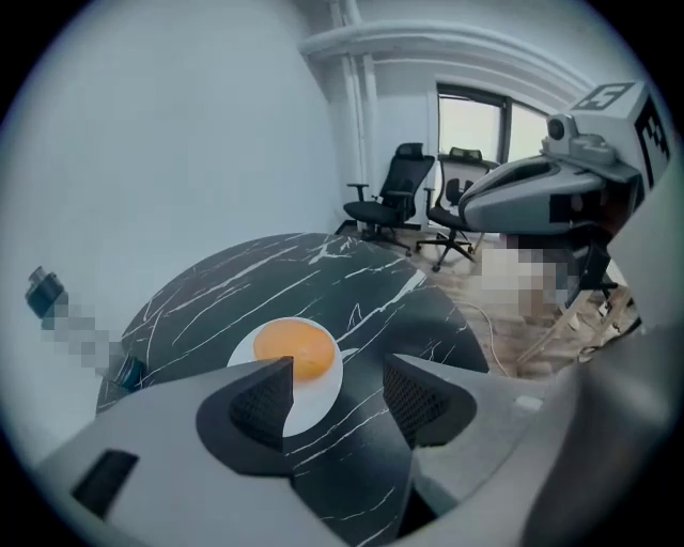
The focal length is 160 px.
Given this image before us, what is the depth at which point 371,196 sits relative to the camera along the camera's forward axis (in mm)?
1653

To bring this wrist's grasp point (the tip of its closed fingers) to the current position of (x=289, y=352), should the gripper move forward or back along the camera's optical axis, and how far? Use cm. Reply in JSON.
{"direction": "forward", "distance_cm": 3.3}

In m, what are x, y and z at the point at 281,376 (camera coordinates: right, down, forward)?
(-0.030, 0.051, 0.071)

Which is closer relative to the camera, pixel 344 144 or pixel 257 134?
pixel 257 134

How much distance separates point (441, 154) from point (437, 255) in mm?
1131

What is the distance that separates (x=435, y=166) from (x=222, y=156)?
6.230 feet

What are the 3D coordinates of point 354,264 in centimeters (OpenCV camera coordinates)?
(2.8, -2.3, 34.2)

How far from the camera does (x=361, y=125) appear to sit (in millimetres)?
1229

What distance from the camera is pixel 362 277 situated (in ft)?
1.008

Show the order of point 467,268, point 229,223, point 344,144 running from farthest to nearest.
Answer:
point 344,144 → point 467,268 → point 229,223

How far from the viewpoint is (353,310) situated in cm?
25.0

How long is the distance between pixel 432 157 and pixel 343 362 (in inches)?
67.00

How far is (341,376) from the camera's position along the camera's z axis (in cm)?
16.4

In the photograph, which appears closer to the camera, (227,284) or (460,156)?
(227,284)

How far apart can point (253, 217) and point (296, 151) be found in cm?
66.4

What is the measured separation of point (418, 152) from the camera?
119.5 centimetres

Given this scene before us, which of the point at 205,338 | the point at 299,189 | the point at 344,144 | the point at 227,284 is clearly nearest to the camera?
the point at 205,338

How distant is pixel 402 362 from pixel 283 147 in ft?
4.218

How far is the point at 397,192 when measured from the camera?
109.9cm

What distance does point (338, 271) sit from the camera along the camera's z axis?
1.075ft

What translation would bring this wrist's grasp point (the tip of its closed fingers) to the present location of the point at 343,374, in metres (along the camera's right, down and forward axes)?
(-0.005, 0.067, 0.066)

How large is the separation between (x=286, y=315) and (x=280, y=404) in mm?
199

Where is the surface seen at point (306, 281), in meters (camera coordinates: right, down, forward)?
(-0.070, 0.013, 0.315)

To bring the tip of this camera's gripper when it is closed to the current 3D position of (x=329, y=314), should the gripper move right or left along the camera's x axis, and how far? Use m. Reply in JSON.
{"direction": "left", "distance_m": 0.026}

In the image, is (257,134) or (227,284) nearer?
(227,284)

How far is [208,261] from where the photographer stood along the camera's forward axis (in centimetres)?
43.7

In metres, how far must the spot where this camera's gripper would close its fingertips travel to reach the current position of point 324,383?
0.088
